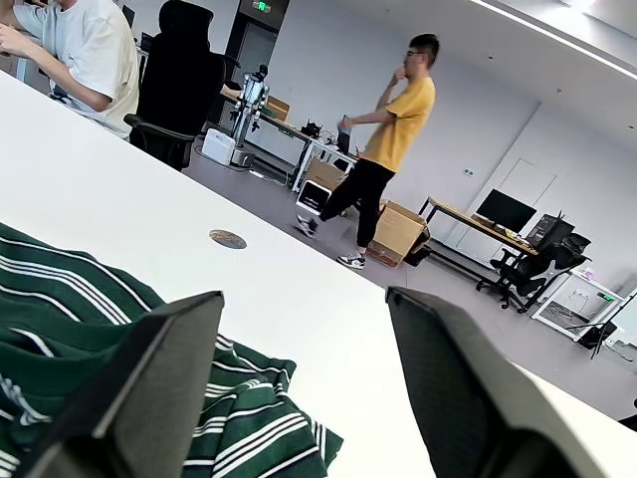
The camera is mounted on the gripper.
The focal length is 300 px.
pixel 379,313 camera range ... 42.8 centimeters
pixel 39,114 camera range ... 51.5 centimeters
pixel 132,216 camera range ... 37.1 centimeters
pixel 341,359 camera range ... 30.9 centimeters
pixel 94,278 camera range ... 24.2 centimeters
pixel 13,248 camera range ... 23.4 centimeters
